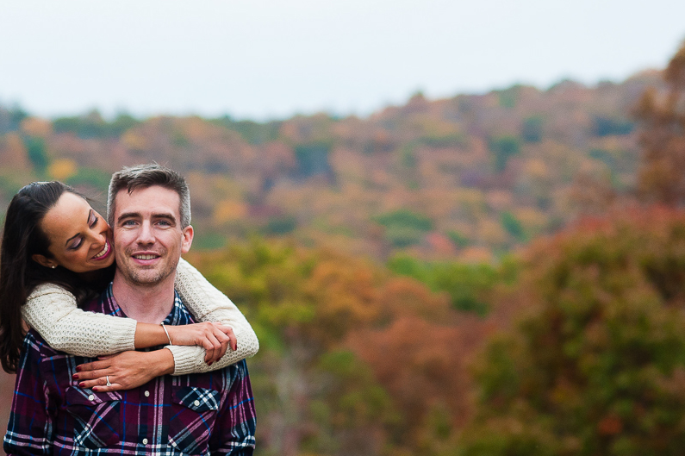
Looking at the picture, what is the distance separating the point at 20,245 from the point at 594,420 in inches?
429

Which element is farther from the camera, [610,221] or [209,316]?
[610,221]

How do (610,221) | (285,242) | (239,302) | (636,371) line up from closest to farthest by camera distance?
(636,371) < (610,221) < (239,302) < (285,242)

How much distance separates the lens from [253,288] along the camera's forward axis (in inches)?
1277

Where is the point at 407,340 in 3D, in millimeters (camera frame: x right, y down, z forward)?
(1914, 3304, 28472)

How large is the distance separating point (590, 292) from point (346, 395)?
15.6 m

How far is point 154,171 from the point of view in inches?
93.5

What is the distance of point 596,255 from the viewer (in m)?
12.8

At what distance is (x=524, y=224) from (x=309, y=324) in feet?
105

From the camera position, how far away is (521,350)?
13.2 m

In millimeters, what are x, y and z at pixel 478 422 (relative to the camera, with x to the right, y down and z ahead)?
(1927, 2756, 13732)

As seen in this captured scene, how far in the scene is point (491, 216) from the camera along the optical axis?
2572 inches

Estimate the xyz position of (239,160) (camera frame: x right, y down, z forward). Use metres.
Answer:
(-8.24, -5.32, 78.15)

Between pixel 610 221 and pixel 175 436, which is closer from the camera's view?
pixel 175 436

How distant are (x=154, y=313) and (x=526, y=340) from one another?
36.9 ft

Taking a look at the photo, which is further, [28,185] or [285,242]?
[285,242]

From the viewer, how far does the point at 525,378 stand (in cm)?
1319

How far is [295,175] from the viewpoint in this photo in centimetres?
7792

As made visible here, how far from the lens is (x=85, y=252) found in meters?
2.41

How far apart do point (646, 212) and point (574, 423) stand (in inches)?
225

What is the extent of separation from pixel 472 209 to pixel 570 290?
182 feet

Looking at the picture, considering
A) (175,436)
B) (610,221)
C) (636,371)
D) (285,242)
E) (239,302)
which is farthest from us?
(285,242)

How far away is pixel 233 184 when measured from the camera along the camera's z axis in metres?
72.1
